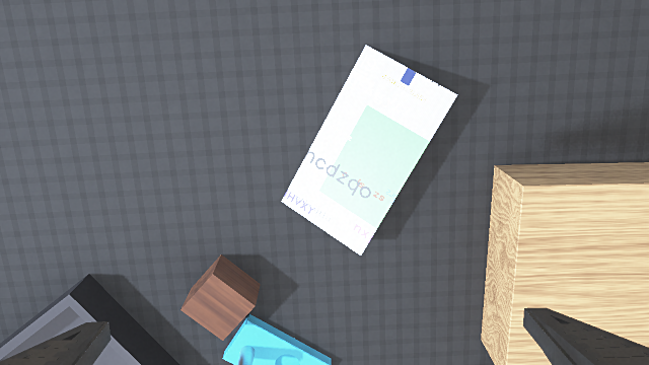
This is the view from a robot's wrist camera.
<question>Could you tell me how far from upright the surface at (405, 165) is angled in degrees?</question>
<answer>about 65 deg</answer>
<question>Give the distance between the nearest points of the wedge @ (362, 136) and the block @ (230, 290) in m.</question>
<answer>about 0.050 m</answer>
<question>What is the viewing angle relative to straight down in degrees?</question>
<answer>about 16 deg</answer>
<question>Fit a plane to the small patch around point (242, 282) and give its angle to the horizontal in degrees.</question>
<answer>about 90 deg</answer>
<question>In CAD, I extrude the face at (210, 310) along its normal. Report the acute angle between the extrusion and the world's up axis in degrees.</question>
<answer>about 0 deg</answer>
